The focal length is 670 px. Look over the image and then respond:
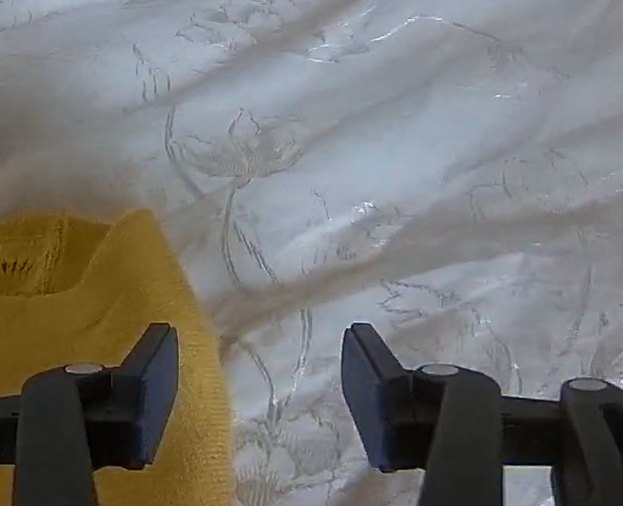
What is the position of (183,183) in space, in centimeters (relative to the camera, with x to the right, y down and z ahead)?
(-4.9, -2.7, 26.0)

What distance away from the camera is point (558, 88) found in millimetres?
287

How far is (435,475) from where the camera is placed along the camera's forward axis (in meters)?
0.072

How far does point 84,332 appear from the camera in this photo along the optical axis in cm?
17.4

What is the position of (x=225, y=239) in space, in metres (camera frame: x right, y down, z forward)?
(-0.031, -0.005, 0.242)

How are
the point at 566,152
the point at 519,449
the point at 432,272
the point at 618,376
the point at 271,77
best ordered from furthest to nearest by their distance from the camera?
the point at 271,77, the point at 566,152, the point at 432,272, the point at 618,376, the point at 519,449

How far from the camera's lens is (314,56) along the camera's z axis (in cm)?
30.5

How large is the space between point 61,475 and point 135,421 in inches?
1.17

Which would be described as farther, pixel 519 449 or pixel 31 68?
pixel 31 68

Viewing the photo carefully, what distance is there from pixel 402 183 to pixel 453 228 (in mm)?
29

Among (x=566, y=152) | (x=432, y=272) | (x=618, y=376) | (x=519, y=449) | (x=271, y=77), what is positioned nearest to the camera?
(x=519, y=449)

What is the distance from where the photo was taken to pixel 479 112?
280 mm

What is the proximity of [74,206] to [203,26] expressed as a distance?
0.413 feet

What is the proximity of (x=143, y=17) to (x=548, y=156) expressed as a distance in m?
0.215

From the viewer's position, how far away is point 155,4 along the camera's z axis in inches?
13.46

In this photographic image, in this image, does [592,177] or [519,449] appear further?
[592,177]

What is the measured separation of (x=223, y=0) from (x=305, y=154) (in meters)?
0.127

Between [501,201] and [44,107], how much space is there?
20.4cm

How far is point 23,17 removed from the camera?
0.346 metres

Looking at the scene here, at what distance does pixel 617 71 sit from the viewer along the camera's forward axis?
0.960ft

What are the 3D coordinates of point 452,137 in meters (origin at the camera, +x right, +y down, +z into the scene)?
(0.058, -0.046, 0.271)

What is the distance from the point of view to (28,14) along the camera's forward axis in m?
0.348

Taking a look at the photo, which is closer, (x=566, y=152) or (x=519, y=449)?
(x=519, y=449)
